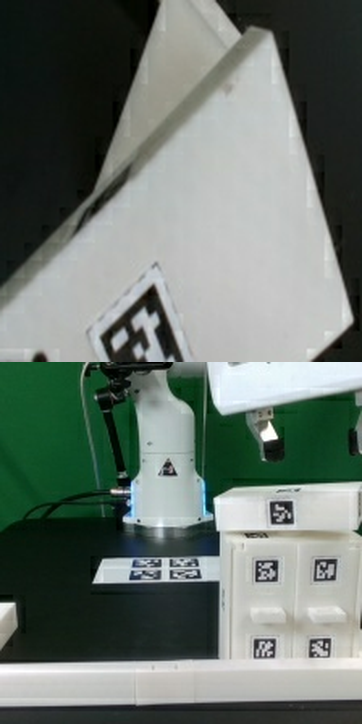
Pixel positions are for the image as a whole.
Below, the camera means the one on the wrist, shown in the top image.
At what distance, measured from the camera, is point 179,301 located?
106 mm

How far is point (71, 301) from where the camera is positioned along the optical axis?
106mm

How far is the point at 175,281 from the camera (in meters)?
0.105

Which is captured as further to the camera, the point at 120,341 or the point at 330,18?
the point at 330,18

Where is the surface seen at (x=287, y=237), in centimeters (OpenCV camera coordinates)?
(3.2, 0.9, 10.2)

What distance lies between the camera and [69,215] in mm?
279

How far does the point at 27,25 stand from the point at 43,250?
166 millimetres

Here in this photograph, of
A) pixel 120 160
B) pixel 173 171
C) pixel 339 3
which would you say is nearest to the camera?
pixel 173 171

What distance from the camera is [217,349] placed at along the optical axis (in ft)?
0.355

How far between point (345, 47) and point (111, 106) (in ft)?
0.617

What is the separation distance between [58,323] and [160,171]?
0.134 feet

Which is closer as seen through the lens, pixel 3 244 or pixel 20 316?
pixel 20 316

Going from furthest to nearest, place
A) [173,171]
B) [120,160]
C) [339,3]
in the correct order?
[339,3] → [120,160] → [173,171]

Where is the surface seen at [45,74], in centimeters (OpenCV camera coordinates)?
(-9.9, -4.4, 26.7)

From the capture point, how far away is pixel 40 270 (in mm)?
105

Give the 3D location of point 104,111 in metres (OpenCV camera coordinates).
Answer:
(-0.058, -0.030, 0.272)

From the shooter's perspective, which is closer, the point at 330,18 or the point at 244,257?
the point at 244,257

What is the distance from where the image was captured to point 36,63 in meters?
0.265

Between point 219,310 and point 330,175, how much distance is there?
21.6 cm

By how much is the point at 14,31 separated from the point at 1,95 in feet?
0.092

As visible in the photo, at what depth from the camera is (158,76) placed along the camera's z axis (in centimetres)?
13.8

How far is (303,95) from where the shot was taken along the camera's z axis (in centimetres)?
27.9

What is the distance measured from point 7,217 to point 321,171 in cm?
25.1
